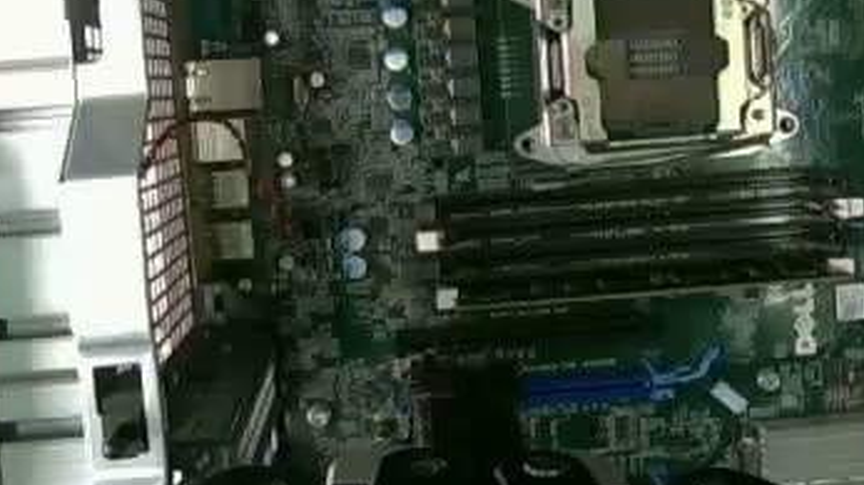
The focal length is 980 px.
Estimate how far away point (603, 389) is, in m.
0.351
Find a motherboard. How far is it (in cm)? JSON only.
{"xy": [636, 105], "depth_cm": 34.8}
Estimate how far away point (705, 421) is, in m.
0.356
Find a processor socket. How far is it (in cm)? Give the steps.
Position in the image: (656, 48)
Endpoints: (539, 63), (772, 49)
Span in the image = sqrt((772 - 539)**2 + (63 - 49)**2) = 233 px
Real span ~ 8.4 cm
Depth = focal length * real span / span in the image = 980 * 8.4 / 233 = 35.3 cm
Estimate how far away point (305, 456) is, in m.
0.354
